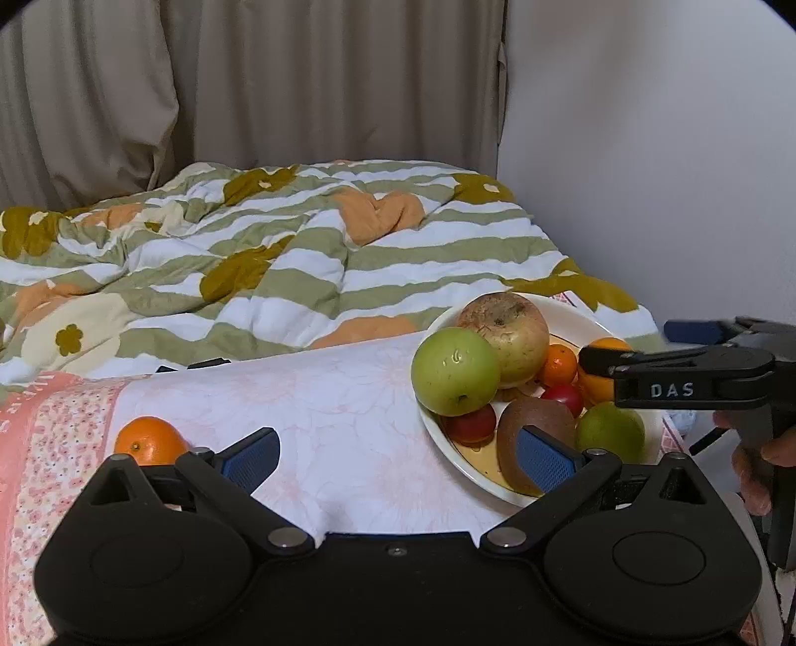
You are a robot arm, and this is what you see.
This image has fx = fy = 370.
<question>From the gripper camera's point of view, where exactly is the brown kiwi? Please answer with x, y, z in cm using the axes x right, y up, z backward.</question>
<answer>(9.5, -4.4, -22.0)</answer>
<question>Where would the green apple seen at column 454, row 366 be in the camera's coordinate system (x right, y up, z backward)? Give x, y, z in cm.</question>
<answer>(3.2, -1.1, -21.0)</answer>
